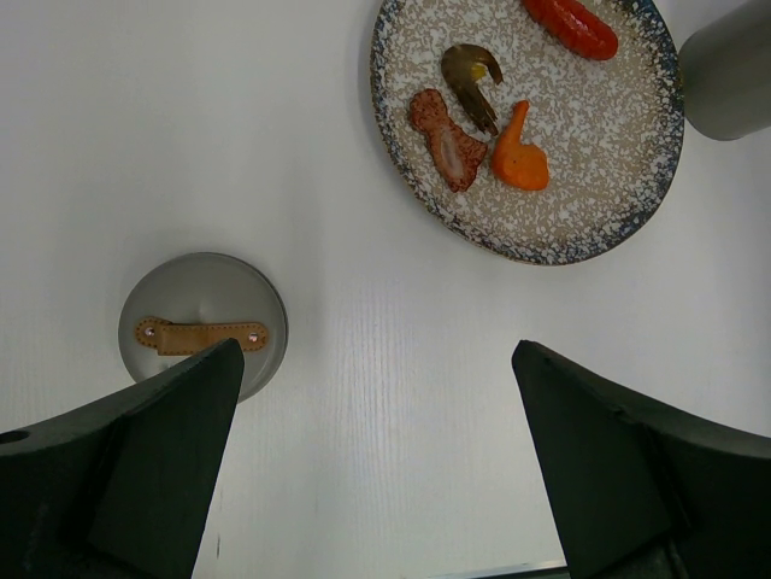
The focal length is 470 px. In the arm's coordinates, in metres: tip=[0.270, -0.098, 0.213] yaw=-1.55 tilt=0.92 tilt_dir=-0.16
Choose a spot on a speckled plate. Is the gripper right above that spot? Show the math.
Speckled plate: at (606, 120)
Going straight down, the gripper lands at: (320, 329)
Error right in the picture: about 0.235 m
Error up in the picture: about 0.178 m
Picture right, in the arm's axes = (cos(yaw), sin(yaw)) = (cos(-1.55), sin(-1.55)) = (0.021, -1.000)
Picture up, in the arm's axes = (-sin(yaw), cos(yaw)) = (1.000, 0.021)
Move = error right * picture right + error up * picture up = 0.235 * (0.021, -1.000) + 0.178 * (1.000, 0.021) = (0.183, -0.231) m
Goal = tip + move = (0.270, -0.098) + (0.183, -0.231) = (0.453, -0.329) m
Distance to move = sqrt(0.183^2 + (-0.231)^2) = 0.295 m
Lined up (within 0.02 m)? 0.295 >= 0.02, so no
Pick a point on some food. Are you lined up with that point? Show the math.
Food: at (459, 153)
Going straight down, the gripper lands at: (320, 329)
Error right in the picture: about 0.100 m
Error up in the picture: about 0.134 m
Picture right, in the arm's axes = (cos(yaw), sin(yaw)) = (cos(-1.55), sin(-1.55)) = (0.021, -1.000)
Picture up, in the arm's axes = (-sin(yaw), cos(yaw)) = (1.000, 0.021)
Move = error right * picture right + error up * picture up = 0.100 * (0.021, -1.000) + 0.134 * (1.000, 0.021) = (0.136, -0.097) m
Goal = tip + move = (0.270, -0.098) + (0.136, -0.097) = (0.406, -0.195) m
Distance to move = sqrt(0.136^2 + (-0.097)^2) = 0.167 m
Lined up (within 0.02 m)? 0.167 >= 0.02, so no
